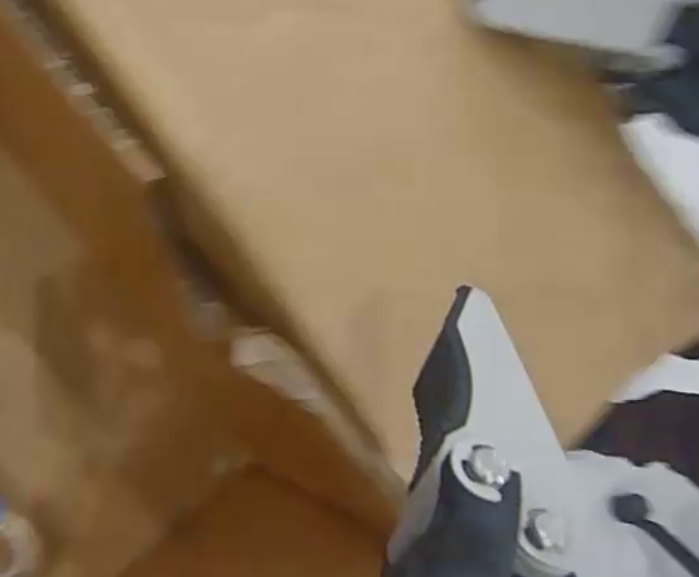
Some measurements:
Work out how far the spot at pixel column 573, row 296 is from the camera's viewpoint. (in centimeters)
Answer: Close to 21.1 centimeters.
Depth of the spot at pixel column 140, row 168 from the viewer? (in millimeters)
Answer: 159 millimeters or so.
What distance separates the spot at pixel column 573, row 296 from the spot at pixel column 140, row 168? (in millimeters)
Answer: It comes to 136 millimeters.
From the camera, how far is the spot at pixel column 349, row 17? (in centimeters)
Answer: The depth is 17.8 centimeters.
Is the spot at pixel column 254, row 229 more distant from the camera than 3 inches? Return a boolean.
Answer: True
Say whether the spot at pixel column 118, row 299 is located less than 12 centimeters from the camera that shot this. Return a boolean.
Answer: False
